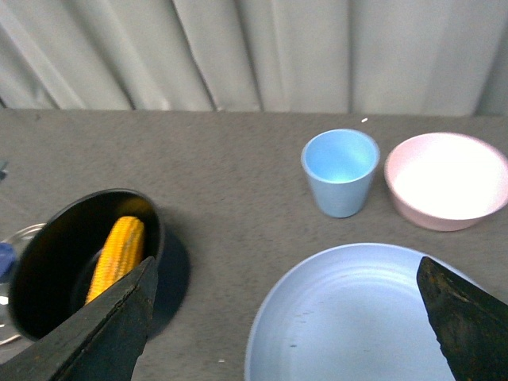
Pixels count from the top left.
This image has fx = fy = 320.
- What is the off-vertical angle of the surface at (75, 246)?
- 6°.
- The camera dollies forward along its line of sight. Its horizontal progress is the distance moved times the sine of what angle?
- 40°.
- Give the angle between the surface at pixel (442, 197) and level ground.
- 1°.
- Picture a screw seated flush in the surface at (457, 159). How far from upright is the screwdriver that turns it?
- 59°.
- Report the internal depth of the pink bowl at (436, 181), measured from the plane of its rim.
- 1.7 inches.
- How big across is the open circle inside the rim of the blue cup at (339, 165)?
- 2.9 inches.
